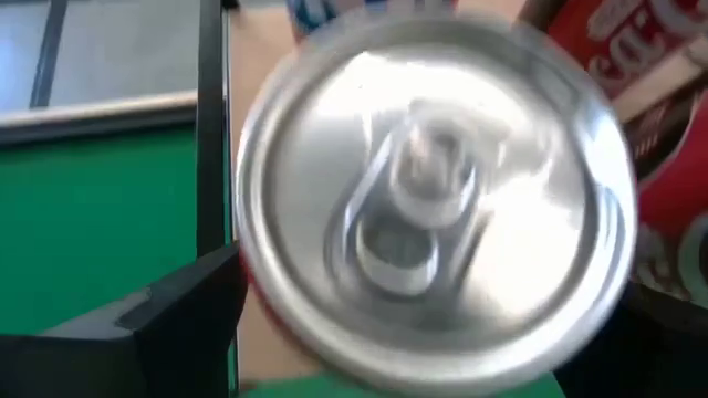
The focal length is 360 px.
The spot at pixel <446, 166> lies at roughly 6 centimetres from the camera.
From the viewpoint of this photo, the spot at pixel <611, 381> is 7 centimetres away.
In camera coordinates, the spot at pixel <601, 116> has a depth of 6 centimetres.
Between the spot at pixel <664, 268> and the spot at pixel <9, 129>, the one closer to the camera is the spot at pixel <664, 268>.
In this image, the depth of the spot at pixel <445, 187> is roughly 6 centimetres.
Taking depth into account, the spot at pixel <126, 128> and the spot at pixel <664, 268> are 41 centimetres apart.
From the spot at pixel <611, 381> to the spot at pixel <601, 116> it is 5 centimetres.
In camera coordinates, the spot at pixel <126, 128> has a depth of 35 centimetres.
